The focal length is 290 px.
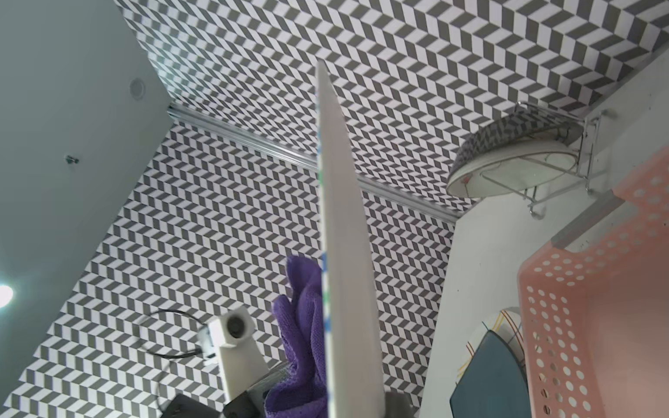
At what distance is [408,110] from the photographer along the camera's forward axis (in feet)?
2.029

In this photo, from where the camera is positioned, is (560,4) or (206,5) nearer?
(560,4)

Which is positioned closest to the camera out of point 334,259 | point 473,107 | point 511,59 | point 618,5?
point 334,259

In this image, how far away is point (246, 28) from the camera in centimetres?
58.6

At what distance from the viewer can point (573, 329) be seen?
0.990 ft

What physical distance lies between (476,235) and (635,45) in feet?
1.325

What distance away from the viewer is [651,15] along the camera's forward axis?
35.1cm

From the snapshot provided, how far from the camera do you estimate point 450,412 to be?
523mm

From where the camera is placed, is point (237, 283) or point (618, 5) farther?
point (237, 283)

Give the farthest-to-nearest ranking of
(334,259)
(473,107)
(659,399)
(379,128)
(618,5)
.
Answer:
(379,128), (473,107), (618,5), (659,399), (334,259)

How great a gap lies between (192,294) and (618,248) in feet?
2.737

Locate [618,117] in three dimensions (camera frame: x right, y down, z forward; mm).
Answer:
(384, -115, 385)

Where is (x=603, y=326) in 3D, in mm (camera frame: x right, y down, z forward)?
(291, 118, 291)

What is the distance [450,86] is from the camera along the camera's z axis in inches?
21.07

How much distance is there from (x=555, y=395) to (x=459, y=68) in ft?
1.493

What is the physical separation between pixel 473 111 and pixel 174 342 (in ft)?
2.734

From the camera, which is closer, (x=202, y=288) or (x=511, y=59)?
(x=511, y=59)

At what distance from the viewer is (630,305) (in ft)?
0.892

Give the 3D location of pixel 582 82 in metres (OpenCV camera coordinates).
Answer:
(0.380, -0.180, 0.444)

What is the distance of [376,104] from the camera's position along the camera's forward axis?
0.637 m

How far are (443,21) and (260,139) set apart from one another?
58.7cm

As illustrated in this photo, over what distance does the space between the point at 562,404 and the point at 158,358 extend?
2.640 ft

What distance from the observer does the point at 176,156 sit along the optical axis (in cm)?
88.4
